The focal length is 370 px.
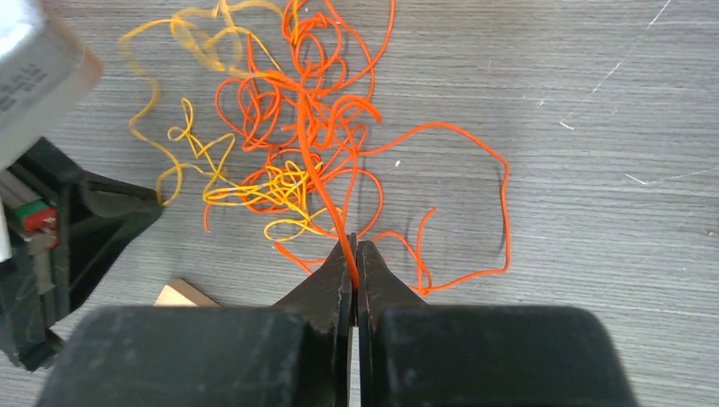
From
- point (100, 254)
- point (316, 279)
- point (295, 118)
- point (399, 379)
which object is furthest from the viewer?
point (295, 118)

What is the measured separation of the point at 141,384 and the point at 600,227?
0.230m

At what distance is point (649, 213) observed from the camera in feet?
0.653

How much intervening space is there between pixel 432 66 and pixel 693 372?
22.1cm

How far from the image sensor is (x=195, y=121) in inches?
9.27

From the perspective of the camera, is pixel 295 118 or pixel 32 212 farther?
pixel 295 118

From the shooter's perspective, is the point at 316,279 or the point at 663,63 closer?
the point at 316,279

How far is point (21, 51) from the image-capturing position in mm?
86

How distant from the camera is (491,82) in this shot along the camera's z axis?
20.9 cm

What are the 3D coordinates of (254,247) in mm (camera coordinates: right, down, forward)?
(-65, 28, 232)

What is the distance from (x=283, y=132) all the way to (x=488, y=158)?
0.122 meters

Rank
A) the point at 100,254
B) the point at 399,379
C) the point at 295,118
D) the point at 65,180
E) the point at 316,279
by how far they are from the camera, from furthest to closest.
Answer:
the point at 295,118 → the point at 100,254 → the point at 65,180 → the point at 316,279 → the point at 399,379

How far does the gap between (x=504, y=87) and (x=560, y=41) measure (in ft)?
0.126

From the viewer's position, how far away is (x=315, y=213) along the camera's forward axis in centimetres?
22.6

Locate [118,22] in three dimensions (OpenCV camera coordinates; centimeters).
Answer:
(-15.6, -11.7, 24.1)

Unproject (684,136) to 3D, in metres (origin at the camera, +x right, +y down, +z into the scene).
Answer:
(0.175, -0.036, 0.196)

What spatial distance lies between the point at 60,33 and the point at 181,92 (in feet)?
0.505

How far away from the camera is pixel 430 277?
0.712ft

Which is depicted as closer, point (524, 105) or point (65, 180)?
point (65, 180)

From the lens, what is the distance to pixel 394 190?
0.219 meters

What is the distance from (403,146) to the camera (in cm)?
21.7

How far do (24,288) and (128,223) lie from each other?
7.9 cm

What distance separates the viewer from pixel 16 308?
0.423ft
